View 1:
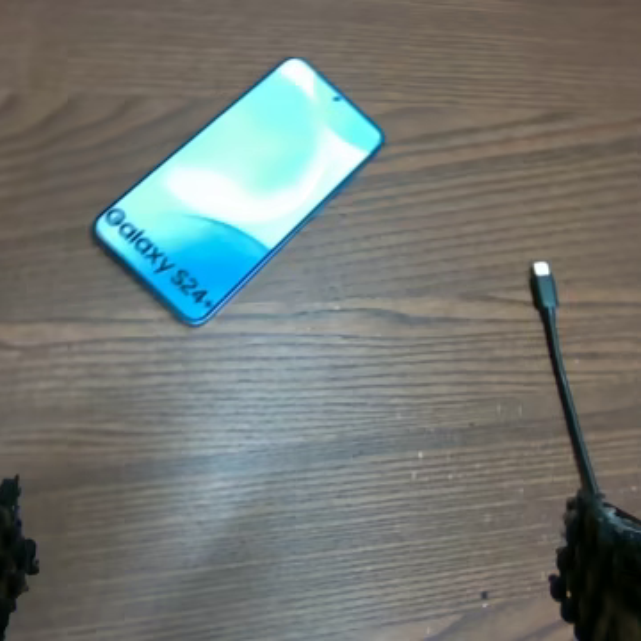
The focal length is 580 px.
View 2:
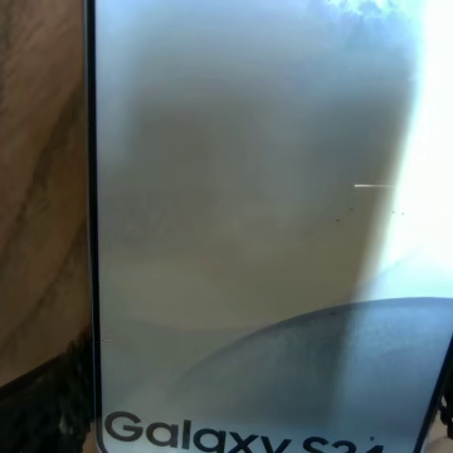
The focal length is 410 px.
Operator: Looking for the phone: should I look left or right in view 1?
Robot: left
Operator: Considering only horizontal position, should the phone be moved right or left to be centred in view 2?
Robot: left
